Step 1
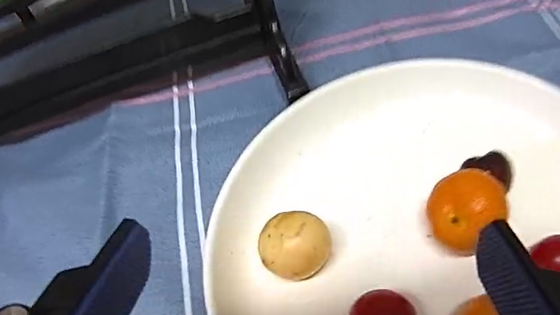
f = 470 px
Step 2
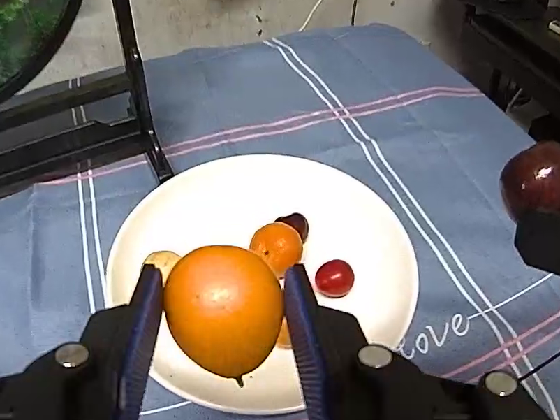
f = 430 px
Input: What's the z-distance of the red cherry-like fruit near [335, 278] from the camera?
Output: 32.8 centimeters
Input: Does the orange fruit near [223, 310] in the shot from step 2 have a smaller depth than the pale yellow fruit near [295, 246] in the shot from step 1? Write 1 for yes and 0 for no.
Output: 1
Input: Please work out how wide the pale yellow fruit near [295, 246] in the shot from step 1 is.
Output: 3.9 centimeters
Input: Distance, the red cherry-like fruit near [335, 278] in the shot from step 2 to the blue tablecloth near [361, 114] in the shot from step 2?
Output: 24.1 centimeters
